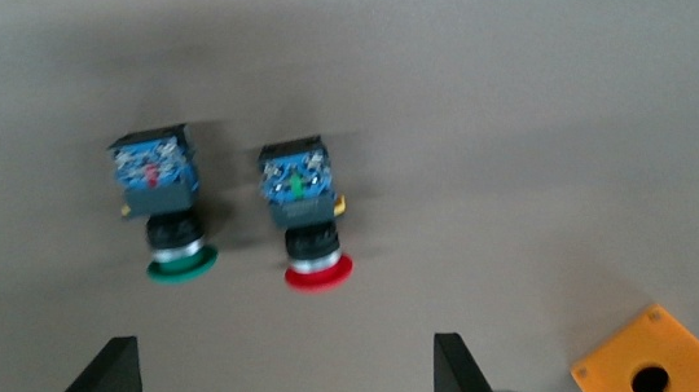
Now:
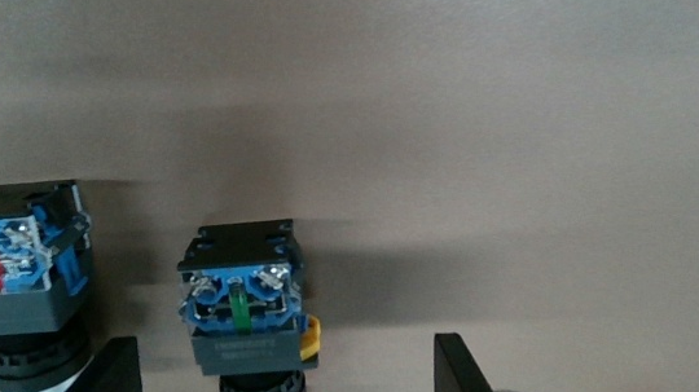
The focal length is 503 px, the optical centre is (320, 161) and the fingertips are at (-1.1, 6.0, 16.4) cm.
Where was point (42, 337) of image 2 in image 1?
[179, 214]
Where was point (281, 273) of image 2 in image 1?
[318, 158]
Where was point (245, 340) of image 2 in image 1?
[300, 203]
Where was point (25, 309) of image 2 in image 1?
[170, 196]
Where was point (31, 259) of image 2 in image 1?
[173, 164]
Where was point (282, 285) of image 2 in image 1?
[319, 166]
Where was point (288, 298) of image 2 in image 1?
[323, 174]
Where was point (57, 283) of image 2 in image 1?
[186, 180]
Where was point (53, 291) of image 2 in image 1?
[185, 184]
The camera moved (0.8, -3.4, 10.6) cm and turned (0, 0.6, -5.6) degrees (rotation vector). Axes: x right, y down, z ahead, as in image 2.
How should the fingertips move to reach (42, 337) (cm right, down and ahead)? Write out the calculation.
Match in image 1: (179, 214)
Lens distortion: small
Corrected for the turn = (179, 214) rotated by (0, -0.6, 5.6) degrees = (169, 200)
Shift in y = 200 - 337 = -137 px
Pixels from centre = 200 - 161 = 39 px
Depth = (focal length * move down - pixels from centre * move ahead) / shift = (503 * (-3.4) - 39 * 10.6) / (-137) = (-1710.2 - 413.4) / (-137) = -2123.6 / (-137) = 15.5 cm
Right of the camera ~ -8.7 cm
Down from the camera ~ 5.5 cm
Offset = (right, down, depth) - fingertips = (-8.7, 5.5, 15.5) - (-1.1, 6.0, 16.4) = (-7.6, -0.5, -0.9) cm
Would the fingertips close on that exact spot? no
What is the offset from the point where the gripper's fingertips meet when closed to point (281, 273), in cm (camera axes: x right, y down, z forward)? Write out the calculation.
Match in image 1: (318, 158)
Lens distortion: small
Corrected for the turn = (318, 158) rotated by (0, -0.6, 5.6) degrees = (313, 158)
Shift in y = 158 - 273 = -115 px
Pixels from centre = 158 - 161 = -3 px
Depth = (focal length * move down - pixels from centre * move ahead) / shift = (503 * (-3.4) - (-3) * 10.6) / (-115) = (-1710.2 - (-31.8)) / (-115) = -1678.4 / (-115) = 14.6 cm
Right of the camera = (x - centre x) * depth / focal length = (281 - 320) * 14.6 / 503 = -1.1 cm
Down from the camera = (y - centre y) * depth / focal length = (273 - 161) * 14.6 / 503 = 3.3 cm
Offset = (right, down, depth) - fingertips = (-1.1, 3.3, 14.6) - (-1.1, 6.0, 16.4) = (0.0, -2.7, -1.8) cm
Would the fingertips close on that exact spot? no
